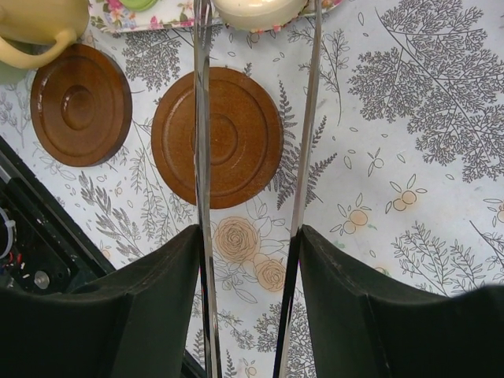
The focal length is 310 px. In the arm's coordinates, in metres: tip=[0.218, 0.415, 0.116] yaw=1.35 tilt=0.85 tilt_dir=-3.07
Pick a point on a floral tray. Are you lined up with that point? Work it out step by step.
Floral tray: at (111, 17)
Going straight down, the gripper lands at: (289, 208)
Offset right in the picture ≈ -0.155 m
Offset up in the picture ≈ 0.161 m
Picture right, in the arm's axes = (cos(yaw), sin(yaw)) = (cos(1.35), sin(1.35)) = (0.219, 0.976)
Picture up, in the arm's axes = (-sin(yaw), cos(yaw)) = (-0.976, 0.219)
Move = offset right × picture right + offset up × picture up = -0.155 × (0.219, 0.976) + 0.161 × (-0.976, 0.219) = (-0.191, -0.116) m
Goal = tip + move = (0.218, 0.415) + (-0.191, -0.116) = (0.027, 0.299) m
Length of the move = √((-0.191)² + (-0.116)²) = 0.223 m
Lined up (within 0.02 m)? 0.223 ≥ 0.02, so no
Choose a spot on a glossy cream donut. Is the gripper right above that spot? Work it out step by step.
Glossy cream donut: at (246, 15)
Going straight down, the gripper lands at: (289, 208)
Offset right in the picture ≈ -0.018 m
Offset up in the picture ≈ 0.124 m
Picture right, in the arm's axes = (cos(yaw), sin(yaw)) = (cos(1.35), sin(1.35)) = (0.219, 0.976)
Picture up, in the arm's axes = (-sin(yaw), cos(yaw)) = (-0.976, 0.219)
Move = offset right × picture right + offset up × picture up = -0.018 × (0.219, 0.976) + 0.124 × (-0.976, 0.219) = (-0.125, 0.010) m
Goal = tip + move = (0.218, 0.415) + (-0.125, 0.010) = (0.093, 0.425) m
Length of the move = √((-0.125)² + 0.010²) = 0.125 m
Lined up (within 0.02 m)? 0.125 ≥ 0.02, so no
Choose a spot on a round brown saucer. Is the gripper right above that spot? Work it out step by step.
Round brown saucer: at (81, 94)
Going straight down, the gripper lands at: (289, 208)
Offset right in the picture ≈ -0.191 m
Offset up in the picture ≈ 0.099 m
Picture right, in the arm's axes = (cos(yaw), sin(yaw)) = (cos(1.35), sin(1.35)) = (0.219, 0.976)
Picture up, in the arm's axes = (-sin(yaw), cos(yaw)) = (-0.976, 0.219)
Move = offset right × picture right + offset up × picture up = -0.191 × (0.219, 0.976) + 0.099 × (-0.976, 0.219) = (-0.138, -0.165) m
Goal = tip + move = (0.218, 0.415) + (-0.138, -0.165) = (0.080, 0.250) m
Length of the move = √((-0.138)² + (-0.165)²) = 0.215 m
Lined up (within 0.02 m)? 0.215 ≥ 0.02, so no
